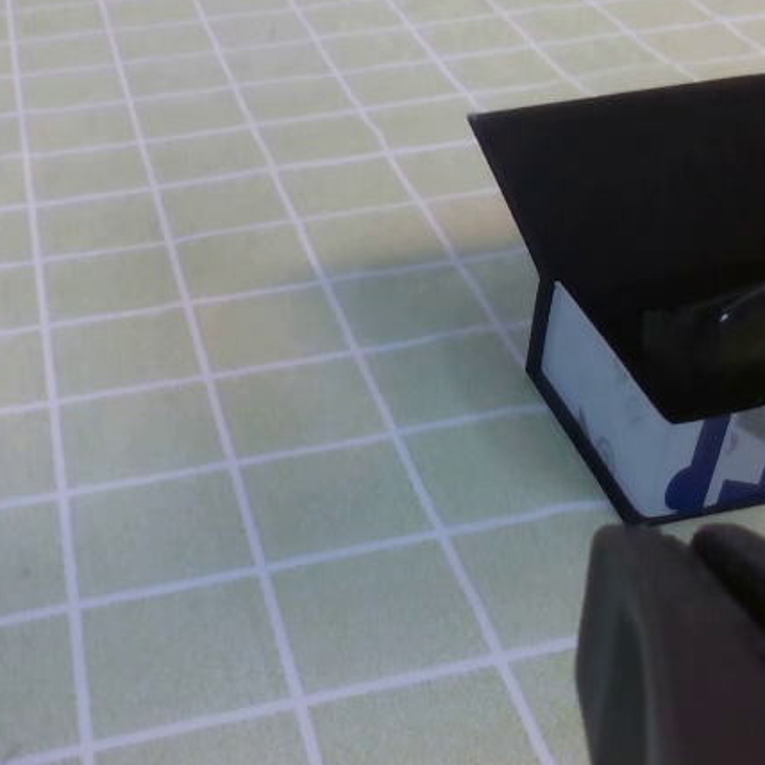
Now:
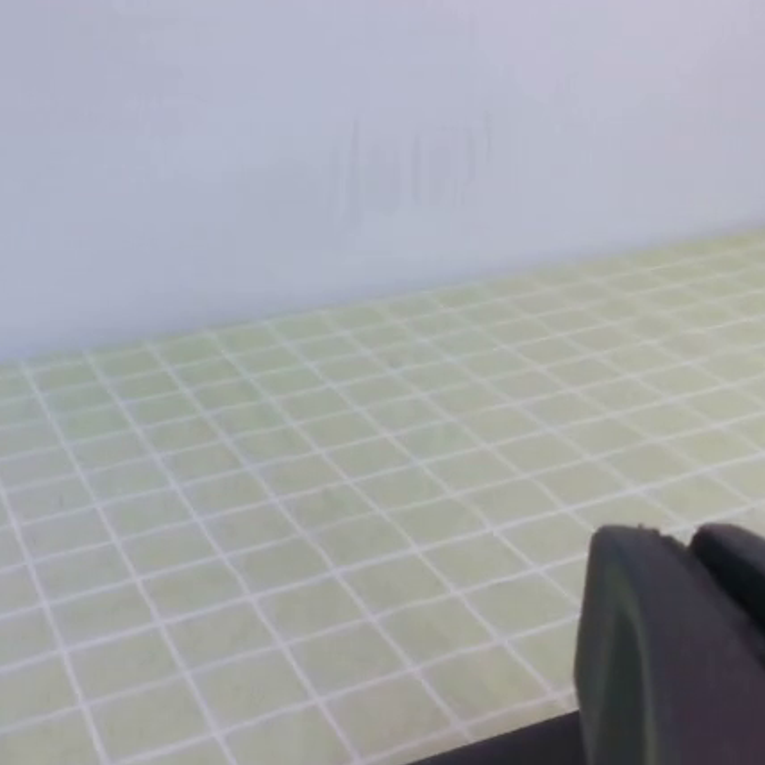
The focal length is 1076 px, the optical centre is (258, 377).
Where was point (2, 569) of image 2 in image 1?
[202, 91]
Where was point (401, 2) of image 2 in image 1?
out of view
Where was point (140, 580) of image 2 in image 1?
[365, 113]
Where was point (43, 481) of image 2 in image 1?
[251, 14]
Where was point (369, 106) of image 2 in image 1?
out of view
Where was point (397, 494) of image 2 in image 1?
[697, 49]
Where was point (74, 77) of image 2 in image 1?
out of view
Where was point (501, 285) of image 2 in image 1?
out of view
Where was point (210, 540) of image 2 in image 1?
[452, 81]
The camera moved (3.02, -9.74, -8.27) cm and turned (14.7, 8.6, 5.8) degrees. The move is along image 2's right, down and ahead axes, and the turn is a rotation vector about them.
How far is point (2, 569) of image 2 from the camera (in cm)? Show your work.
In image 1: (202, 91)
Lens distortion: small
Without the rotation = (202, 91) rotated by (-14.7, -8.6, -5.8) degrees = (27, 386)
Parallax in y = 386 - 569 = -183 px
Pixels from centre = 386 - 377 = 9 px
Depth = (focal length · move down - pixels from centre · move ahead) / parallax = (1076 · (-9.74) - 9 · (-8.27)) / (-183) = (-10480.24 - (-74.43)) / (-183) = -10405.81 / (-183) = 56.9 cm
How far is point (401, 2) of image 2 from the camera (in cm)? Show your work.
In image 1: out of view, so can't triangulate
Depth by eye ≈ 78.4 cm
